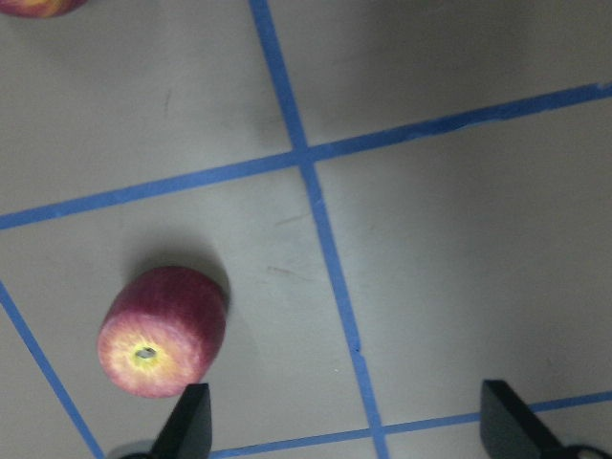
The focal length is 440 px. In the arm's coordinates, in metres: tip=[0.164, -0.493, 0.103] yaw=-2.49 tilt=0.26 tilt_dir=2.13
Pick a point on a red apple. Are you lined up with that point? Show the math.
Red apple: at (163, 330)
Where the gripper would land: (333, 255)
Error right in the image ≈ -0.097 m
Error up in the image ≈ -0.028 m
Image right, in the arm's axes = (cos(yaw), sin(yaw)) = (cos(-2.49), sin(-2.49)) = (-0.795, -0.606)
Image up, in the arm's axes = (-sin(yaw), cos(yaw)) = (0.606, -0.795)
Move = error right × image right + error up × image up = -0.097 × (-0.795, -0.606) + (-0.028) × (0.606, -0.795) = (0.060, 0.081) m
New position = tip + move = (0.164, -0.493) + (0.060, 0.081) = (0.224, -0.412) m
Distance to move = √(0.060² + 0.081²) = 0.101 m
Lined up (within 0.02 m)? 0.101 ≥ 0.02, so no
